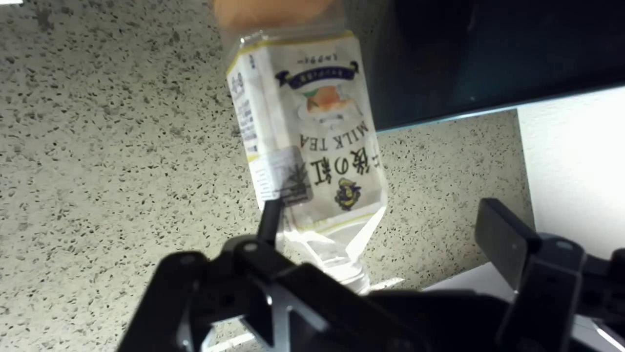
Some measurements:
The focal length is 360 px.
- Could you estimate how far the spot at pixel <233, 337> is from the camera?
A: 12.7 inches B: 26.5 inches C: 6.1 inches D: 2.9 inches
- A
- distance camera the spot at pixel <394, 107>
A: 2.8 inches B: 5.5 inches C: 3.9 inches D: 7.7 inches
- D
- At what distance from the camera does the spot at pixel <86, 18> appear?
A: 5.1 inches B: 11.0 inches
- B
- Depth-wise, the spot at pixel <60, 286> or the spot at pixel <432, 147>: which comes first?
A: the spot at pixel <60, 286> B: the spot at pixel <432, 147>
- A
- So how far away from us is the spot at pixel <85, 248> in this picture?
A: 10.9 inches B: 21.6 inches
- A
